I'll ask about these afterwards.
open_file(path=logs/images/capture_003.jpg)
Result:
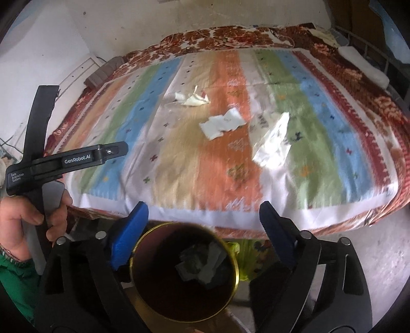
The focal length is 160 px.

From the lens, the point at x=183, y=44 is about 0.882 metres away.
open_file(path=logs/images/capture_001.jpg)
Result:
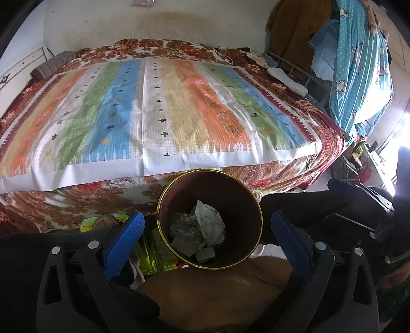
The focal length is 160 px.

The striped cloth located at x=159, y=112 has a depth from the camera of 0.414 metres.
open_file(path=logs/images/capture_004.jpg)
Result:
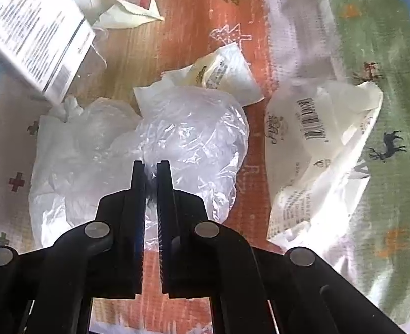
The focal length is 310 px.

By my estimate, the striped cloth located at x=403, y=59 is 0.266 metres from the camera.
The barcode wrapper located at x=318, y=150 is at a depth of 0.205 metres.
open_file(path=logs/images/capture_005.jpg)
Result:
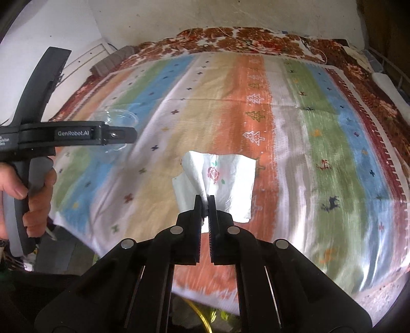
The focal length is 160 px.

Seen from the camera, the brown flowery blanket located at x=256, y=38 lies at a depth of 0.655 metres.
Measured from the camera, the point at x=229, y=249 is 0.070 metres away.
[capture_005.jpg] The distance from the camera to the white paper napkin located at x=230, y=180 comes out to 0.138 metres.
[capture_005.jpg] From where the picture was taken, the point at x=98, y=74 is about 0.845 metres away.
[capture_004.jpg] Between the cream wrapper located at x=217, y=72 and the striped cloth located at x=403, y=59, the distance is 0.207 metres.
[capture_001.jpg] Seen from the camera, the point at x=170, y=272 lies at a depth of 0.312 metres.
